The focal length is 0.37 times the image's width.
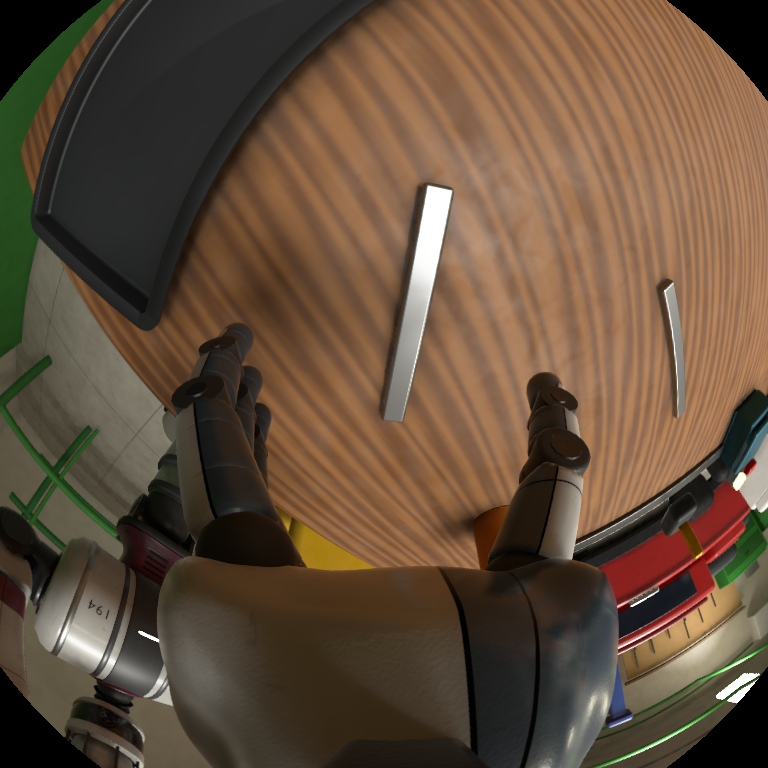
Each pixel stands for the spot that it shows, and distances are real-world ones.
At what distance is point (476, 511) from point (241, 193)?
49.3 cm

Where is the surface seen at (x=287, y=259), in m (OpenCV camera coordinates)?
(-0.079, -0.102, 0.211)

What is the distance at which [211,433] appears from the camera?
0.183 ft

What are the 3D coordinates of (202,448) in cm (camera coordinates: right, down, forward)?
(-3.9, 1.4, 5.2)

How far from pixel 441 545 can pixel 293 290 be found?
0.49 m

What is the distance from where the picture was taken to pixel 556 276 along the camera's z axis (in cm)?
21.1

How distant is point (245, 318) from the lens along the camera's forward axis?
23.9cm

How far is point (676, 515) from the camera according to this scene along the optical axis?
0.45 meters

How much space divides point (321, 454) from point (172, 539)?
1.424ft

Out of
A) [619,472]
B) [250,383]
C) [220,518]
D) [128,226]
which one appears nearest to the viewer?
[220,518]

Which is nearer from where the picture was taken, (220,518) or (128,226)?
(220,518)

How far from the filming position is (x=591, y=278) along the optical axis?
0.21 metres

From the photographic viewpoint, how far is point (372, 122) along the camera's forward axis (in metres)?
0.15

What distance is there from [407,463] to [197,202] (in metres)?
0.34

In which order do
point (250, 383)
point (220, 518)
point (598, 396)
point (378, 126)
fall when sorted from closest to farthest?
point (220, 518) → point (250, 383) → point (378, 126) → point (598, 396)

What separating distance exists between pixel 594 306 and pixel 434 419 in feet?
0.68

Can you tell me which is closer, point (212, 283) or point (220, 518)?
point (220, 518)

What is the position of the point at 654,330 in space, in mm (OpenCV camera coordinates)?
(320, -63, 229)

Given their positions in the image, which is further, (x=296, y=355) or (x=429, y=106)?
(x=296, y=355)

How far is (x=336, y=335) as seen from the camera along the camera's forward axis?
0.25 metres

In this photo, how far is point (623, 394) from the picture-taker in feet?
0.92

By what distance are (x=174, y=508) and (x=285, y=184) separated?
0.60 metres

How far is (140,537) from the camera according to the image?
329 mm
